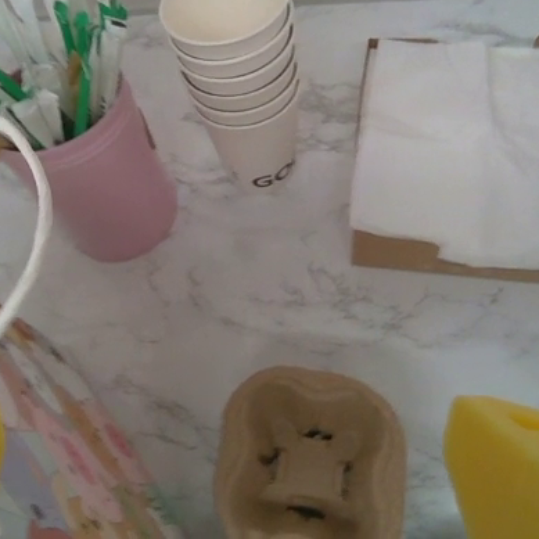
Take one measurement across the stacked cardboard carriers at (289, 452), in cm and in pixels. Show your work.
True span ≈ 10.6 cm
Opposite edges: (219, 452), (406, 452)
Span in the image = 406 − 219 = 187 px
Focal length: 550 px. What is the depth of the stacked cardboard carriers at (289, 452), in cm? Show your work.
Depth = focal length × true span ÷ span in the image = 550 × 10.6 ÷ 187 = 31.2 cm
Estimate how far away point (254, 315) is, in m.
0.441
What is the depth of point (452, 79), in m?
0.463
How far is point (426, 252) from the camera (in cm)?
40.5
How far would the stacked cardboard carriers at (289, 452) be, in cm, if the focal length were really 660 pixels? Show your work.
Depth = focal length × true span ÷ span in the image = 660 × 10.6 ÷ 187 = 37.4 cm
